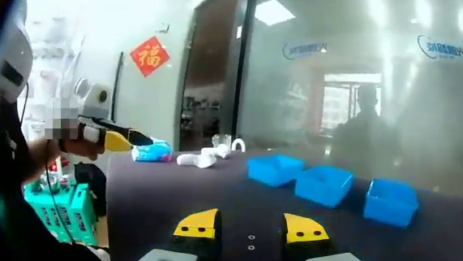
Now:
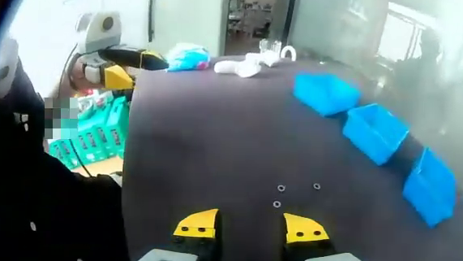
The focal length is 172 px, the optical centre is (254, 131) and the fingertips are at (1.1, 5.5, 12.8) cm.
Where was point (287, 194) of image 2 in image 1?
[258, 240]
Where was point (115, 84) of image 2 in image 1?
[116, 146]
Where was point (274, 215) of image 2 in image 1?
[251, 254]
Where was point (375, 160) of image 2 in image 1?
[329, 205]
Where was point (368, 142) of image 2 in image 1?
[319, 193]
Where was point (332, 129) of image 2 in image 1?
[285, 194]
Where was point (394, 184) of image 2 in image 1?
[352, 214]
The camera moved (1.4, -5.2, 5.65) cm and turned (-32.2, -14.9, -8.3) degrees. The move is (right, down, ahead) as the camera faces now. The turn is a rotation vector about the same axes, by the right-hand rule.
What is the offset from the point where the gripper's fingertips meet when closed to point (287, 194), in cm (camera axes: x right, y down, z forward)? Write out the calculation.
Same point in image 1: (258, 240)
Lens distortion: too large to triangulate
Depth ~ 20.1 cm
Right of the camera ~ 4.0 cm
Down from the camera ~ 7.8 cm
From the fingertips = (right, down, depth) - fingertips = (4.0, 7.8, 20.1) - (1.1, 5.5, 12.8) = (2.9, 2.3, 7.3) cm
If I closed now, would that point be between the fingertips? no
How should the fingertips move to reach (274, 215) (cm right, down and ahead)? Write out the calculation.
Same point in image 1: (251, 254)
Lens distortion: too large to triangulate
Depth ~ 17.8 cm
Right of the camera ~ 2.2 cm
Down from the camera ~ 9.4 cm
From the fingertips = (right, down, depth) - fingertips = (2.2, 9.4, 17.8) - (1.1, 5.5, 12.8) = (1.1, 3.9, 5.0) cm
If I closed now, would that point be between the fingertips? no
